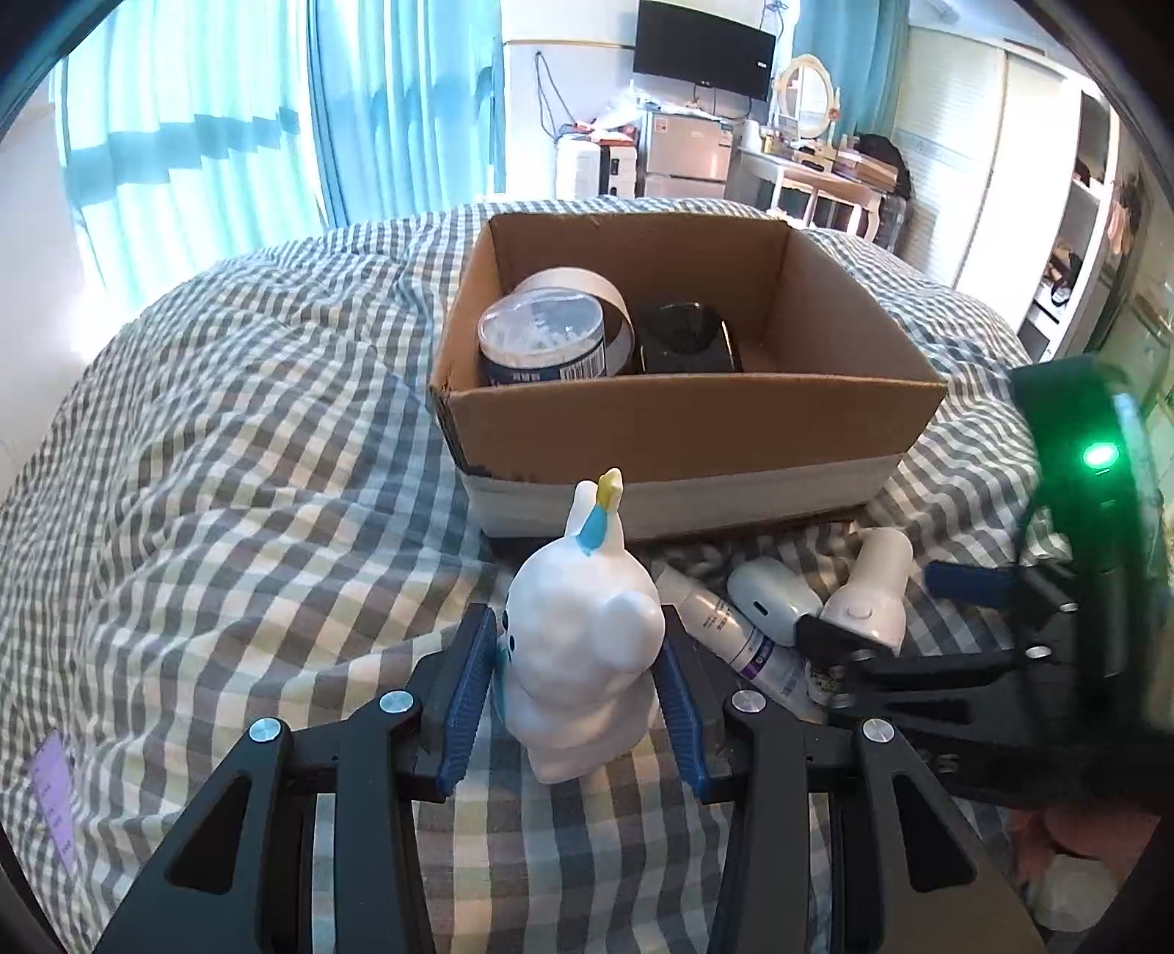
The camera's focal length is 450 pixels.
Suppose a gap were cut just big enough for the white bunny figurine to drop through. Could the cardboard box at pixel (683, 434) be dropped through it?
A. yes B. no
B. no
To fill a windowsill from end to end, which would you need a greater number of, the cardboard box at pixel (683, 434) or the white bunny figurine?
A. the cardboard box B. the white bunny figurine
B. the white bunny figurine
